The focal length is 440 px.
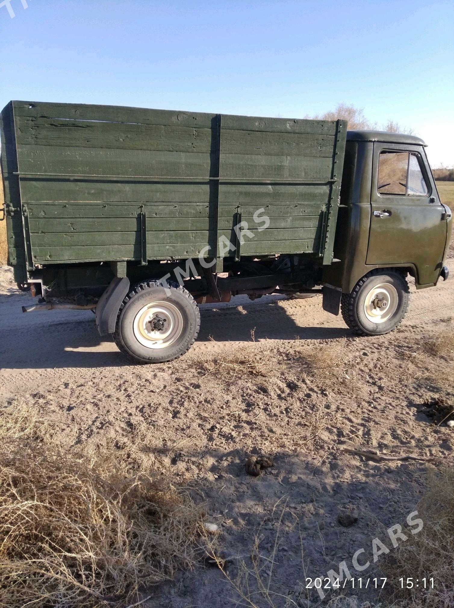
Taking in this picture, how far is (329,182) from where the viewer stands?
5281 millimetres

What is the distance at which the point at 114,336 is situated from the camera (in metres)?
5.02

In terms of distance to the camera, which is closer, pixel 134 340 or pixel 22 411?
pixel 22 411

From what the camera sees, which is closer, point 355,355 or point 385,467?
point 385,467

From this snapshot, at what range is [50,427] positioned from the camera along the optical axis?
3.86 metres

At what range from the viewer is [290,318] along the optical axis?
22.9ft

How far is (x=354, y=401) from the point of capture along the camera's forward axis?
4406mm

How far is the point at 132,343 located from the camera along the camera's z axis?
16.7 ft

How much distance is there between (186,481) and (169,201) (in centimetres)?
285

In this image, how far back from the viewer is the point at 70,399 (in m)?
4.43

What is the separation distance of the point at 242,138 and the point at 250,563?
13.1 ft

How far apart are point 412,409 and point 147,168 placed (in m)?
3.58

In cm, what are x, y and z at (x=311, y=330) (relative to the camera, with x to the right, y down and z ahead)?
(124, 40, 650)

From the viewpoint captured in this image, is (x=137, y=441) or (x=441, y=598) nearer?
(x=441, y=598)

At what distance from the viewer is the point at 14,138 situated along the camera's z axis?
4121 millimetres

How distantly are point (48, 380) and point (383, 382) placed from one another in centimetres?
367

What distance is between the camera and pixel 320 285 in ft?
20.6

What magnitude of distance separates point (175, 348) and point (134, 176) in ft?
6.63

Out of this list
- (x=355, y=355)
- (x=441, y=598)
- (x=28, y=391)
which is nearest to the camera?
(x=441, y=598)

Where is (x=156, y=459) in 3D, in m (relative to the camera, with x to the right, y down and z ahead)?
(-0.55, 1.21, 3.46)

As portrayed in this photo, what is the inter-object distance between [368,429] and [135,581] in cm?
240

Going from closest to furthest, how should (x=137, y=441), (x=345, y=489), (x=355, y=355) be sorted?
(x=345, y=489) → (x=137, y=441) → (x=355, y=355)

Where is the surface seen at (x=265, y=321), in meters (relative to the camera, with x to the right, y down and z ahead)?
(0.60, 0.28, 6.80)
